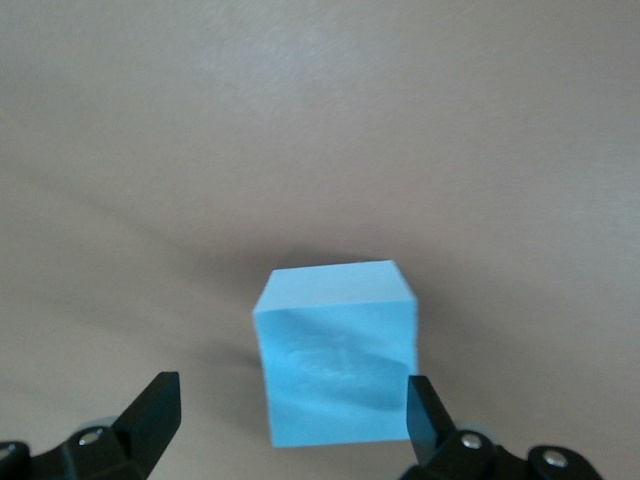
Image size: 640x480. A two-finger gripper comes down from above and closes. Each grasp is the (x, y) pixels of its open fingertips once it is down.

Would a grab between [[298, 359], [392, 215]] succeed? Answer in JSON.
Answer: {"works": false, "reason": "finger_hits_object"}

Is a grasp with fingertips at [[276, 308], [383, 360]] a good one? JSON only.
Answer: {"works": false, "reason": "too_narrow"}

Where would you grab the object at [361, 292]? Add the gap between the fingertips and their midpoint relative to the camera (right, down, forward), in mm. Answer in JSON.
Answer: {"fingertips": [[250, 345], [423, 337]], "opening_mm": 80, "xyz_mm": [6, 46, 177]}

